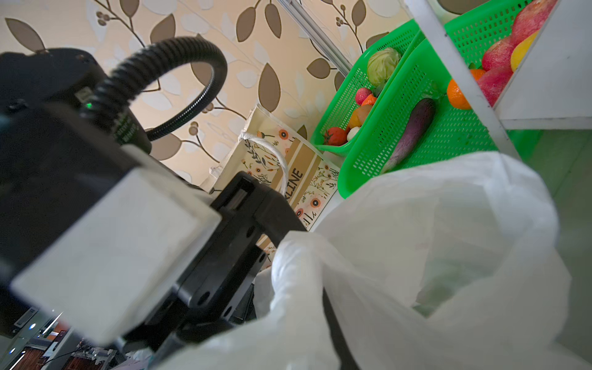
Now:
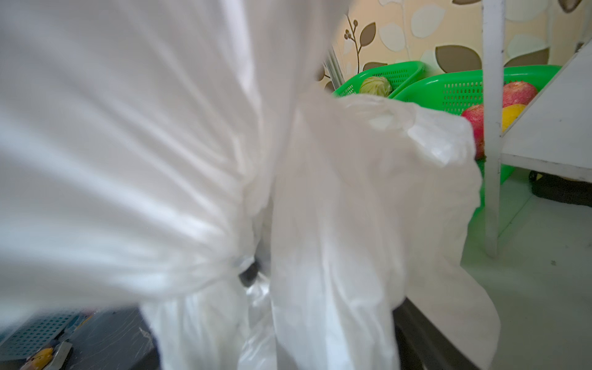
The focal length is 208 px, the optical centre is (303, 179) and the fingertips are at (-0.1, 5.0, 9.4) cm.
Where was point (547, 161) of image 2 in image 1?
[552, 117]
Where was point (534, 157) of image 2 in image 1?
[537, 117]
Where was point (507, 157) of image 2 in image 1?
[508, 122]
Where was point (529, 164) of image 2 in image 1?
[535, 125]
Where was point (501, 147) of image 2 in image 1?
[498, 114]
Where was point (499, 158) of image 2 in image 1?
[501, 125]
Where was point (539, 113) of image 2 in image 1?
[544, 54]
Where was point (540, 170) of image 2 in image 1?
[549, 128]
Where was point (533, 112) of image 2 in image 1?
[537, 52]
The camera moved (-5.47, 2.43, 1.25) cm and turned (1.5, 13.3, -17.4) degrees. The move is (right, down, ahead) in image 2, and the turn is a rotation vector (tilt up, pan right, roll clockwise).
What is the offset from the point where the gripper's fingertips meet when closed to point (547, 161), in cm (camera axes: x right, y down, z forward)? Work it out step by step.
In image 1: (552, 117)
Lens distortion: small
Corrected for the turn = (552, 117) rotated by (-1.5, -13.3, 17.4) degrees = (463, 190)
Disparity in x = 463 - 547 = -84 px
Pixels from centre = 463 - 303 = 160 px
Depth = (focal length × move right - pixels from centre × move ahead) / disparity = (208 × (-5.47) - 160 × 1.25) / (-84) = (-1137.76 - 200) / (-84) = -1337.76 / (-84) = 15.9 cm
Right of the camera = (x - centre x) × depth / focal length = (547 - 303) × 15.9 / 208 = 18.7 cm
Down from the camera = (y - centre y) × depth / focal length = (161 - 179) × 15.9 / 208 = -1.4 cm
From the fingertips = (right, down, depth) - fingertips = (18.7, -1.4, 15.9) - (-0.1, 5.0, 9.4) = (18.8, -6.4, 6.5) cm
Is that point where the fingertips would close? no
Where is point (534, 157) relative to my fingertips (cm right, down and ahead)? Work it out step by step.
In image 1: (537, 117)
Lens distortion: small
Corrected for the turn = (537, 117) rotated by (-1.5, -13.3, 17.4) degrees = (454, 186)
Disparity in x = 454 - 534 = -80 px
Pixels from centre = 454 - 303 = 151 px
Depth = (focal length × move right - pixels from centre × move ahead) / disparity = (208 × (-5.47) - 151 × 1.25) / (-80) = (-1137.76 - 188.75) / (-80) = -1326.51 / (-80) = 16.6 cm
Right of the camera = (x - centre x) × depth / focal length = (534 - 303) × 16.6 / 208 = 18.4 cm
Down from the camera = (y - centre y) × depth / focal length = (157 - 179) × 16.6 / 208 = -1.8 cm
From the fingertips = (right, down, depth) - fingertips = (18.4, -1.8, 16.6) - (-0.1, 5.0, 9.4) = (18.5, -6.8, 7.2) cm
Is that point where the fingertips would close? no
